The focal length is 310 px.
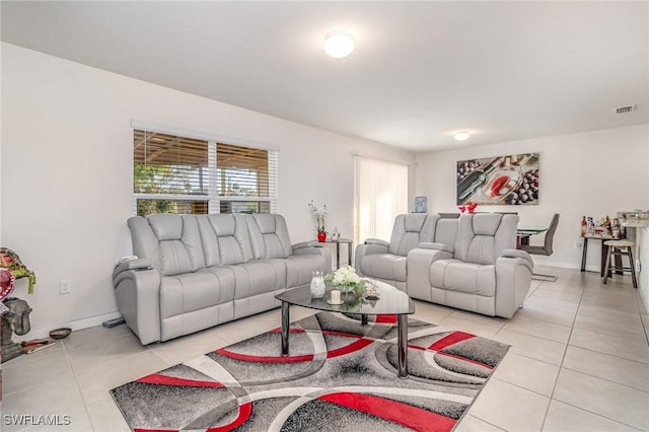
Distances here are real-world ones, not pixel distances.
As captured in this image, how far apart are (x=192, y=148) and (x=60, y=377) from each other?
247 cm

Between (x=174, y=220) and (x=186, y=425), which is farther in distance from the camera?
(x=174, y=220)

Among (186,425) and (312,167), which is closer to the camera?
(186,425)

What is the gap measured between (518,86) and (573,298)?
256 centimetres

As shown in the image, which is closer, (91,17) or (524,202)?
(91,17)

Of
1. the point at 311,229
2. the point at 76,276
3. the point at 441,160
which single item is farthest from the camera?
the point at 441,160

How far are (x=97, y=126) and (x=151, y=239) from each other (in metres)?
1.20

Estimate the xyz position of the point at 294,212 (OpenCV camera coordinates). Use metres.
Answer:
(-0.46, -0.05, 4.73)

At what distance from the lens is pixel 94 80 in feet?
9.70

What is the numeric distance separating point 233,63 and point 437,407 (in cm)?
309

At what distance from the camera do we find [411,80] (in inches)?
127

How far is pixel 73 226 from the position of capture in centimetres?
284

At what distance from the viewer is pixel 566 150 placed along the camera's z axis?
5457mm

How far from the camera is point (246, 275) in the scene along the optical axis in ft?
10.1

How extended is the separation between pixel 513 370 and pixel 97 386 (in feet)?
8.86

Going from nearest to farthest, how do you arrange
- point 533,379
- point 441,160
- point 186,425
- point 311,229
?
point 186,425
point 533,379
point 311,229
point 441,160

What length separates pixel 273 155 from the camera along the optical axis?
4516 millimetres

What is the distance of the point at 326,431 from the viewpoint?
153 cm

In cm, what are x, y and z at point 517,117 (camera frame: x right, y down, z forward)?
(278, -142, 447)

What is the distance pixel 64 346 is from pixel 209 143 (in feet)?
8.01

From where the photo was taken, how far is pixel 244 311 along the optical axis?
10.1ft

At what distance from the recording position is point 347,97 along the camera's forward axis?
3732 mm

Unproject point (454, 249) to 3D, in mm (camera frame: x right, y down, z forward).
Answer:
(1630, 425, 3887)
